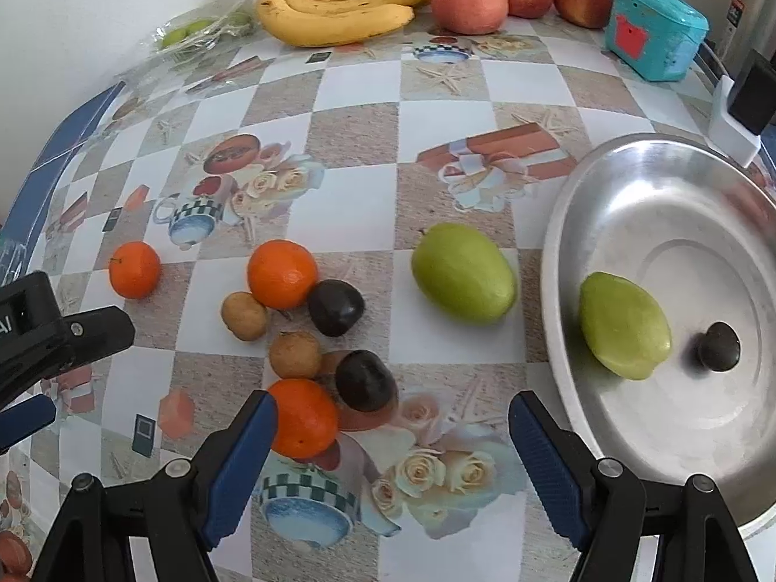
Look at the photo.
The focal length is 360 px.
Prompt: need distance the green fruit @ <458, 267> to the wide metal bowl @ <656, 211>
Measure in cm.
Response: Roughly 14.6 cm

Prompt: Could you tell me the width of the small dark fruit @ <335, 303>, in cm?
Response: Roughly 2.6 cm

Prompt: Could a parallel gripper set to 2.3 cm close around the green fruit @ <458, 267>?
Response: No

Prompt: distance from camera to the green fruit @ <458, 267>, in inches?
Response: Roughly 5.6 in

